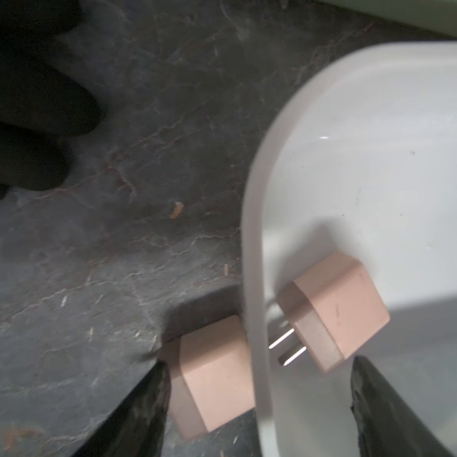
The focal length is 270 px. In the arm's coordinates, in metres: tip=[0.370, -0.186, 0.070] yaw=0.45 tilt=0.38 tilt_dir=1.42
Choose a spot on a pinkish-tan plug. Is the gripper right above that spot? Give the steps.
Pinkish-tan plug: pixel (207, 358)
Where the gripper would land: (256, 382)
Gap right in the picture ≈ -0.016 m
Gap up in the picture ≈ -0.008 m (as if seen from straight overhead; perspective puts the point's pixel above the landing spot)
Picture right, in the arm's axes = (cos(yaw), sin(yaw)) = (cos(0.45), sin(0.45)) = (0.900, 0.435)
Picture up, in the arm's axes = (-sin(yaw), cos(yaw)) = (-0.435, 0.900)
Move = gap right × picture right + gap up × picture up = -0.016 × (0.900, 0.435) + (-0.008) × (-0.435, 0.900) = (-0.011, -0.014) m
New position = tip + move = (0.370, -0.186) + (-0.011, -0.014) = (0.359, -0.200) m
Length of the move = √((-0.011)² + (-0.014)²) = 0.018 m
Lined up (within 0.02 m)? 0.018 < 0.02, so yes
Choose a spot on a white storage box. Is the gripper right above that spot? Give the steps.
White storage box: pixel (445, 161)
Where the gripper would land: (256, 382)
Gap right in the picture ≈ 0.121 m
Gap up in the picture ≈ 0.078 m
Picture right, in the arm's axes = (cos(yaw), sin(yaw)) = (cos(0.45), sin(0.45)) = (0.900, 0.435)
Picture up, in the arm's axes = (-sin(yaw), cos(yaw)) = (-0.435, 0.900)
Move = gap right × picture right + gap up × picture up = 0.121 × (0.900, 0.435) + 0.078 × (-0.435, 0.900) = (0.075, 0.123) m
New position = tip + move = (0.370, -0.186) + (0.075, 0.123) = (0.445, -0.063) m
Length of the move = √(0.075² + 0.123²) = 0.144 m
Lined up (within 0.02 m)? 0.144 ≥ 0.02, so no
